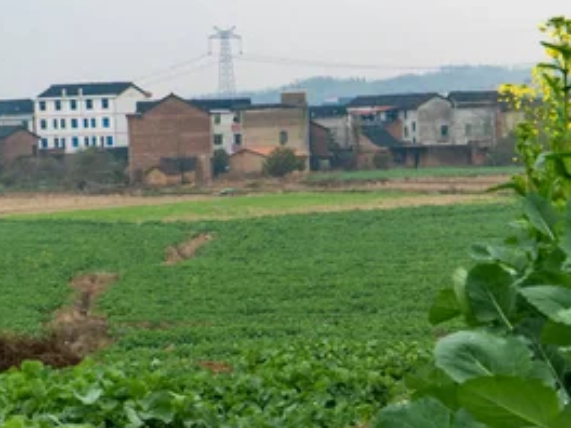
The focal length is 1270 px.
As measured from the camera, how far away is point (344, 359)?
1382 centimetres

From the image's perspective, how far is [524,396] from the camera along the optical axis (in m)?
1.92

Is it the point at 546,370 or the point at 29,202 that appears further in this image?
the point at 29,202

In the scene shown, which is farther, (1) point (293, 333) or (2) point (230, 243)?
(2) point (230, 243)

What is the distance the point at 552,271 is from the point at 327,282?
98.9 ft

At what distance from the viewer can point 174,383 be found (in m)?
8.10

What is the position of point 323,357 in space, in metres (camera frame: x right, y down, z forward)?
(0.43, 1.64, 14.48)

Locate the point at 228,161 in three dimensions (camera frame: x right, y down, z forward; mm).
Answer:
(-3370, -3110, 74974)

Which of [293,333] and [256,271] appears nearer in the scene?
[293,333]

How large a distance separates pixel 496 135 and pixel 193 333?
49696 mm

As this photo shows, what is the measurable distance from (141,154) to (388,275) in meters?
42.9

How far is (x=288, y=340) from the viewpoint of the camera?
2328 centimetres

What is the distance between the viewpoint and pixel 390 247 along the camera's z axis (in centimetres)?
4073

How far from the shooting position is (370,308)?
28563 millimetres

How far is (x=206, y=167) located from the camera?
7271 cm

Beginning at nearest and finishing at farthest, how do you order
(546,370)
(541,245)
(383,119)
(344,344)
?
(546,370) → (541,245) → (344,344) → (383,119)

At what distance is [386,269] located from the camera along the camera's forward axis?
116 feet

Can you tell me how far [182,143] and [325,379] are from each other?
214 feet

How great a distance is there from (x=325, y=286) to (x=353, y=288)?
0.96 metres

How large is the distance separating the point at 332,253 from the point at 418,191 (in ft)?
73.8

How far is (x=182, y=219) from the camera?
53069 millimetres

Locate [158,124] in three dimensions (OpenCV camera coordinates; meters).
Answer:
(-7.42, -5.26, 74.87)

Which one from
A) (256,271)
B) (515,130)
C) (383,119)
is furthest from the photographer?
(383,119)
